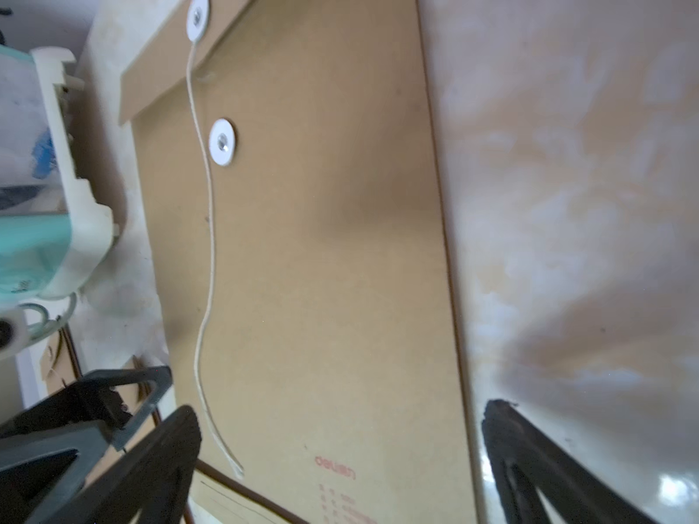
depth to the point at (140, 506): 70 millimeters
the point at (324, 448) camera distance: 154 millimeters
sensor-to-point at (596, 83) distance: 79 millimeters
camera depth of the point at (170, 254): 220 millimeters
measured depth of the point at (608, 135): 79 millimeters
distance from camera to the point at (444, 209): 105 millimeters
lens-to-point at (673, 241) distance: 76 millimeters
